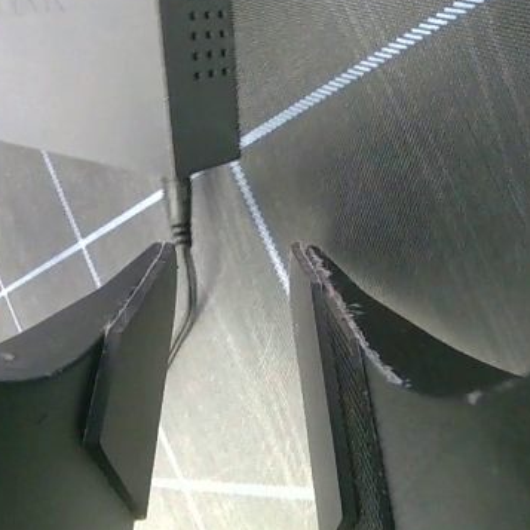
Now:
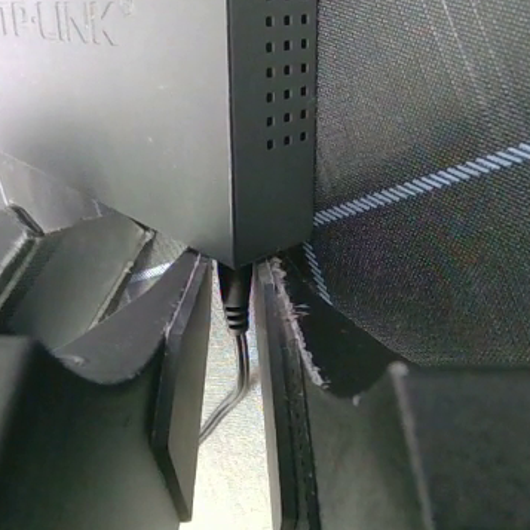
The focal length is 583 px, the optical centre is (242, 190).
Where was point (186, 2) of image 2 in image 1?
out of view
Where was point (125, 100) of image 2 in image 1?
[76, 55]
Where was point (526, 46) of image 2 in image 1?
out of view
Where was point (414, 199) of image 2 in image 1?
[314, 108]
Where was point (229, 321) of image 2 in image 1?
[175, 236]
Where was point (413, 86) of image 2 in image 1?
[304, 17]
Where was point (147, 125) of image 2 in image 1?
[97, 72]
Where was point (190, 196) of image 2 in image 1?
[136, 125]
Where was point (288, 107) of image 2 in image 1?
[210, 46]
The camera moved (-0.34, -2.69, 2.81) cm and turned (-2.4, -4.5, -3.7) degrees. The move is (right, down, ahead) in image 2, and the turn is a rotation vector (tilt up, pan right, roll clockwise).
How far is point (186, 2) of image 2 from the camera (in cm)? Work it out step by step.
In image 1: out of view, so can't triangulate
Depth by eye ≈ 11.5 cm
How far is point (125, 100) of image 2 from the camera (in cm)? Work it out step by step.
In image 1: (76, 55)
Lens distortion: small
With the camera's turn undone = (76, 55) rotated by (2.4, 4.5, 3.7) degrees = (133, 23)
Shift in y = 23 - 100 = -77 px
Pixels from centre = 23 - 190 = -167 px
Depth = (focal length × move down - pixels from centre × move ahead) / shift = (583 × (-2.69) - (-167) × 2.81) / (-77) = (-1568.27 - (-469.27)) / (-77) = -1099 / (-77) = 14.3 cm
